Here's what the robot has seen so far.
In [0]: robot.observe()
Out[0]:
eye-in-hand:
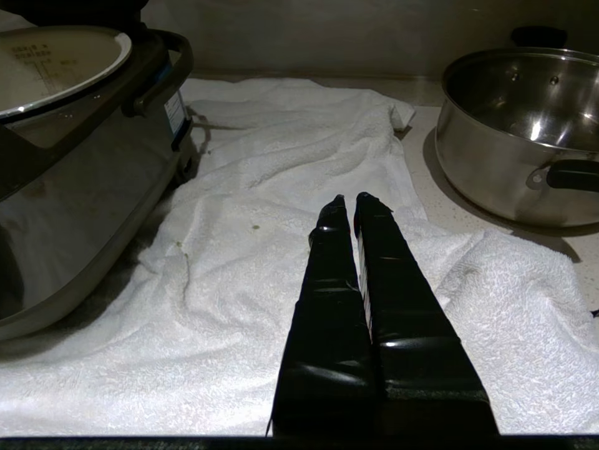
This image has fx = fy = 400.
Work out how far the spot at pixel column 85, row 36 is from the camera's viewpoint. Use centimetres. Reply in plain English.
Roughly 45.9 centimeters from the viewpoint.
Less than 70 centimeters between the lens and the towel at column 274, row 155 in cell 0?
Yes.
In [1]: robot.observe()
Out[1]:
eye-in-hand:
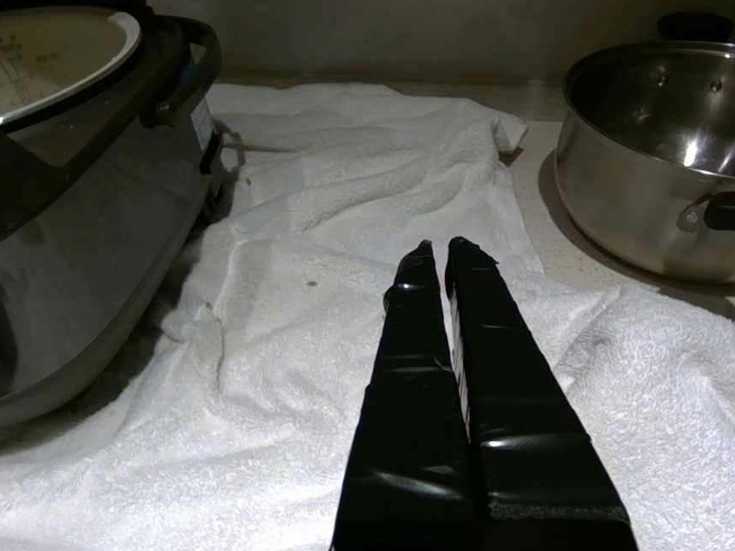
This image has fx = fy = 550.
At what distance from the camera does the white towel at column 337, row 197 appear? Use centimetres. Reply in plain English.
About 51.2 centimeters.
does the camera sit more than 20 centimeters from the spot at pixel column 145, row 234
Yes.
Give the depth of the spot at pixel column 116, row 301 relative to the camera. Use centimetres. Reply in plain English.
Close to 36.2 centimeters.
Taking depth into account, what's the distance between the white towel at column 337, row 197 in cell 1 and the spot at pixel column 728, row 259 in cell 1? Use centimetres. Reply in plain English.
roughly 32.6 centimeters
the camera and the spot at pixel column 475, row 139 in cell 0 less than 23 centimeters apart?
No.
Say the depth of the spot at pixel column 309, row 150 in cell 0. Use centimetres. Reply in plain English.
The camera is 52.1 centimeters from the spot at pixel column 309, row 150 in cell 0.
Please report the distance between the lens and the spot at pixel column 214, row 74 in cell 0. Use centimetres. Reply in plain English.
Approximately 68.8 centimeters.
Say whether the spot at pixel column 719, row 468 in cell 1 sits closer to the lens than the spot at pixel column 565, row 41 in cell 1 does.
Yes.
